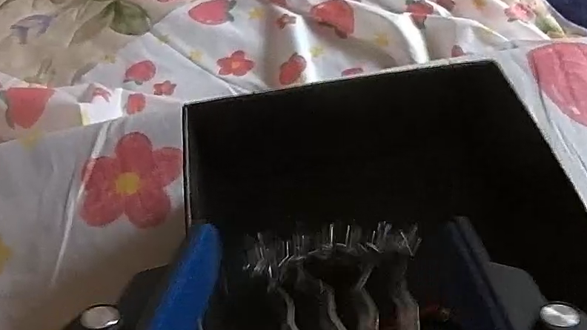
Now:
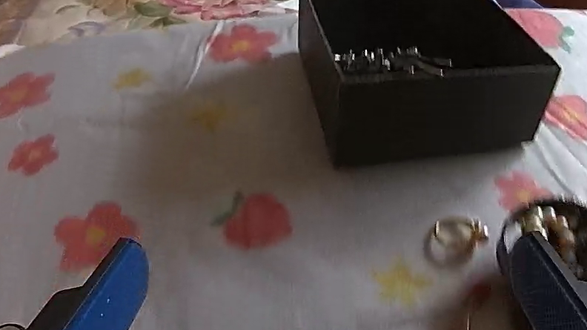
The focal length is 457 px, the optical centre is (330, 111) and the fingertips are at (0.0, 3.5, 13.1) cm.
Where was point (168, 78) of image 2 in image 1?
[29, 254]
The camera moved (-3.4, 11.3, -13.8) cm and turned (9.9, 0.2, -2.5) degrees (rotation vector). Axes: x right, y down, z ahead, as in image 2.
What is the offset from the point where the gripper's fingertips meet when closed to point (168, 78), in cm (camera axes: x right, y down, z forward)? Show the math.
Same point in image 1: (29, 254)
Lens distortion: too large to triangulate
Depth ≈ 29.5 cm
Right of the camera ≈ -11.0 cm
Down from the camera ≈ -2.2 cm
From the fingertips = (right, down, depth) − fingertips = (-11.0, -2.2, 29.5) − (0.0, 3.5, 13.1) = (-11.0, -5.7, 16.4) cm
Would the fingertips close on that exact spot? no
